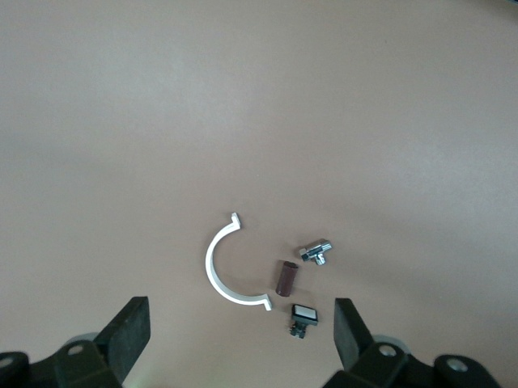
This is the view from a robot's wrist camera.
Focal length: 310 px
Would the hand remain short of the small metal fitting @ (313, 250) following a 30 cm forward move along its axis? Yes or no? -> yes
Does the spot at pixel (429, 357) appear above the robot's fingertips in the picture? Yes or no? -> no
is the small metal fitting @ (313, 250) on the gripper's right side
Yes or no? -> yes
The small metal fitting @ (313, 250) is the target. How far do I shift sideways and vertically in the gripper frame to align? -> right: 10.6 cm / down: 7.4 cm
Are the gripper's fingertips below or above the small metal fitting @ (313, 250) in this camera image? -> below
